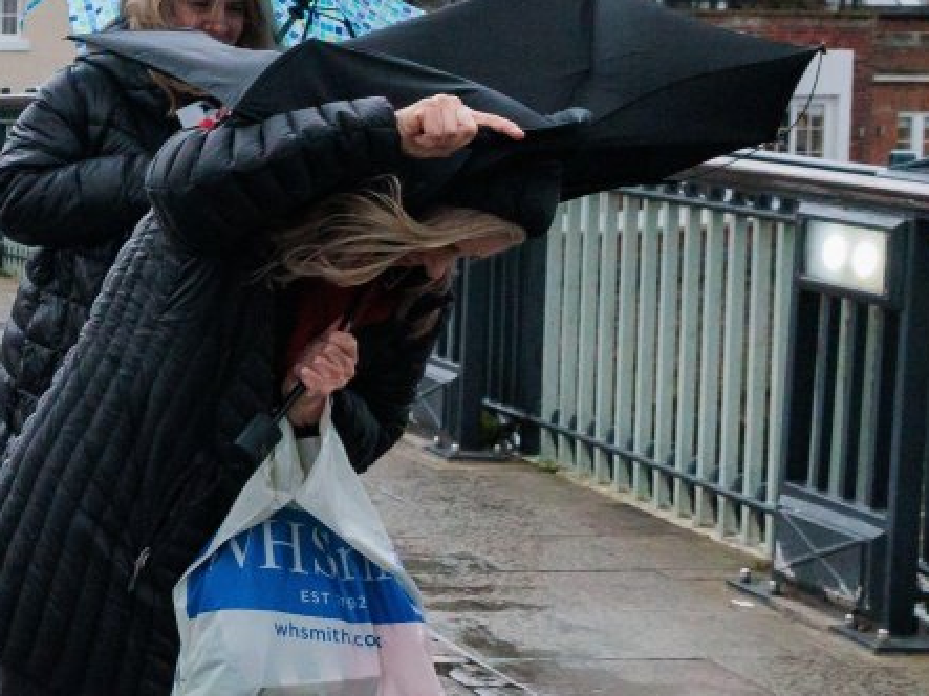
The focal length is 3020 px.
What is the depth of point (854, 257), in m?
8.203
